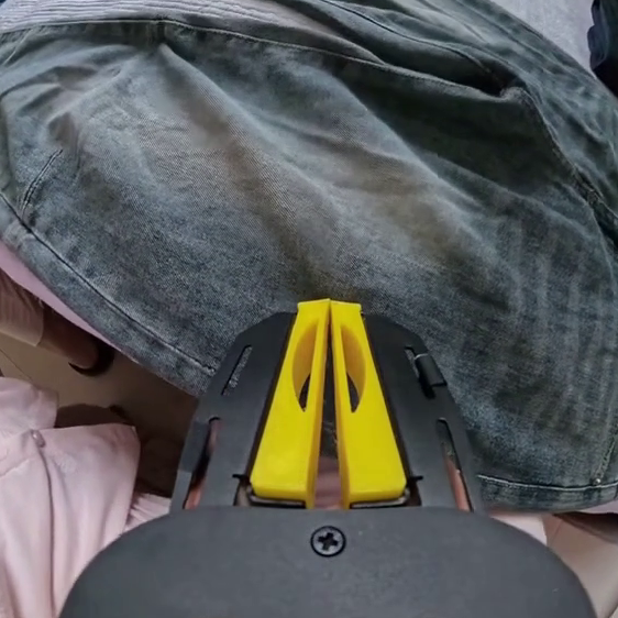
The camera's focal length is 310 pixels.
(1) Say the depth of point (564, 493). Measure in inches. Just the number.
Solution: 5.9
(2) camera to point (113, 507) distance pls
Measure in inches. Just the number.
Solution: 8.9
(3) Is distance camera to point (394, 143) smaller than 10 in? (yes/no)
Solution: yes
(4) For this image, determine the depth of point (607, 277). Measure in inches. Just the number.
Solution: 6.5
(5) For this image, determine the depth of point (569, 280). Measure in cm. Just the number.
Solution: 16.4
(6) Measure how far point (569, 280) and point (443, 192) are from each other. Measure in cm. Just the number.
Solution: 11.2
